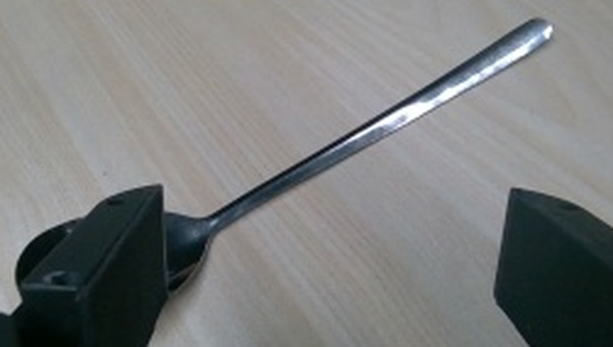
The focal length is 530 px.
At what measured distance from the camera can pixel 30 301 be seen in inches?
2.47

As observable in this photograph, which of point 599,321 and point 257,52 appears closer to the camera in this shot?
point 599,321

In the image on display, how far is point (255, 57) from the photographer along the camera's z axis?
0.193m

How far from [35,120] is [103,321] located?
5.60 inches

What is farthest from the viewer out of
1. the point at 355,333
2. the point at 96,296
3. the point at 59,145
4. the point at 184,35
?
the point at 184,35

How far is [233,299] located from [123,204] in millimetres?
68

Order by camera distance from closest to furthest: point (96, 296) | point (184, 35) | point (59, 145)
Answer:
point (96, 296) < point (59, 145) < point (184, 35)

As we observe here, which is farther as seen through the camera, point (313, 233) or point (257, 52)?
point (257, 52)

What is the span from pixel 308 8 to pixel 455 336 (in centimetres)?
12.9

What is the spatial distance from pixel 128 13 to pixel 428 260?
0.494ft

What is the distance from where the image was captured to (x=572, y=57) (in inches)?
7.17

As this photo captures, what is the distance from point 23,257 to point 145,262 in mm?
58

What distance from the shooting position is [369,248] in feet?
0.499

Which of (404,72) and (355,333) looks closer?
(355,333)

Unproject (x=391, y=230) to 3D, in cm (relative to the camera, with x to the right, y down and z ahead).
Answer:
(2.4, 1.7, 15.4)

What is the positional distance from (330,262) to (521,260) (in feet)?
0.211

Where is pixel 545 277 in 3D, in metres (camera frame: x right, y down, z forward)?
(0.039, 0.017, 0.088)

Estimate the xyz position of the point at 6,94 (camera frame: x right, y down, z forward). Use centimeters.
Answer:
(-11.2, -3.0, 19.3)

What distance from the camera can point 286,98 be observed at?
182 mm

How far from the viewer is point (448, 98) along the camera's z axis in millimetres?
177

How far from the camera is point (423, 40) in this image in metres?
0.191

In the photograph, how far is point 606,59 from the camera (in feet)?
0.593

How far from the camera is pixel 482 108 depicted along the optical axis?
174 mm
